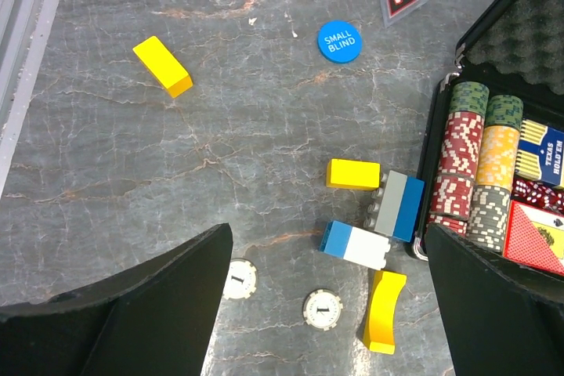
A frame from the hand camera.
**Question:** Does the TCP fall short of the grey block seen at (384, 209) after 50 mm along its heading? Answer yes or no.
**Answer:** Yes.

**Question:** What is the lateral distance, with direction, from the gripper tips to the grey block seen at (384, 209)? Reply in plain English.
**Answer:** The left/right displacement of the grey block seen at (384, 209) relative to the tool tip is 53 mm right.

